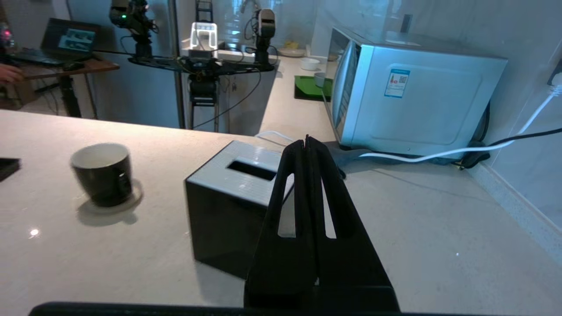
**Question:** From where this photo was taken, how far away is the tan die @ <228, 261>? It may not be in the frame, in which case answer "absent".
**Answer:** absent

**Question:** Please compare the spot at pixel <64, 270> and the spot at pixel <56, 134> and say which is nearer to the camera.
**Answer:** The spot at pixel <64, 270>.

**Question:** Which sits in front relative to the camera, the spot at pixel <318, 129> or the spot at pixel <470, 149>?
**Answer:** The spot at pixel <470, 149>.

